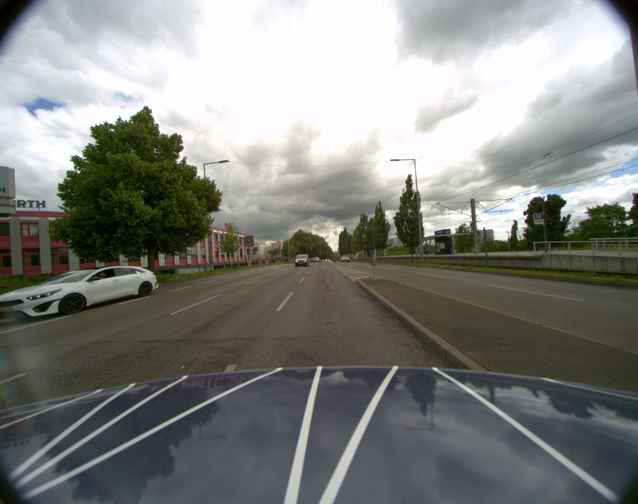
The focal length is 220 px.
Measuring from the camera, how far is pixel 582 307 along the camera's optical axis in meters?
6.06

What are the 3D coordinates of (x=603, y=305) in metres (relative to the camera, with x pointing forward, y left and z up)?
(6.12, -7.75, -1.38)

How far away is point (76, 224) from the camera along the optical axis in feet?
40.9

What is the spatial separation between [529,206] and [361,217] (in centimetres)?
3136

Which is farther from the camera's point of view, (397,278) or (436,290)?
(397,278)

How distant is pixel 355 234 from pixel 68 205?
4684 cm

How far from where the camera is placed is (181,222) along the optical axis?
47.0 feet

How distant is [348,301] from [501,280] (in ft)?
28.3

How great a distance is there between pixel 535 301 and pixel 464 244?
45.9 m

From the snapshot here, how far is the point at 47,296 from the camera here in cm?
644

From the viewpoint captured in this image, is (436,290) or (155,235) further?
(155,235)

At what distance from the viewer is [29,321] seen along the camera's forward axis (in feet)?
20.0

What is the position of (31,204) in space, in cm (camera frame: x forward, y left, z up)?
(2536, 3268, 566)

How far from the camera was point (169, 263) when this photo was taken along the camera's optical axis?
33.7m

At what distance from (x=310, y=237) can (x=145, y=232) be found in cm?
6317

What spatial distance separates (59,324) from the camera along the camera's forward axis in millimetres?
6165

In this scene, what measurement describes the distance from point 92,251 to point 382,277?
57.5 ft

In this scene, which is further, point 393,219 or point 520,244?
point 520,244

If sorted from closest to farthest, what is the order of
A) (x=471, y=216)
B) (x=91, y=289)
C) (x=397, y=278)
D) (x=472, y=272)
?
(x=91, y=289)
(x=397, y=278)
(x=472, y=272)
(x=471, y=216)

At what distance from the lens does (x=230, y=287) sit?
1255 cm

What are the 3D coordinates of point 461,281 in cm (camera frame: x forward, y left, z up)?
(1124, -706, -137)

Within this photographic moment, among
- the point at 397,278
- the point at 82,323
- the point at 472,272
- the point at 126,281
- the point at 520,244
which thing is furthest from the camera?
the point at 520,244

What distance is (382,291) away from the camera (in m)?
8.68
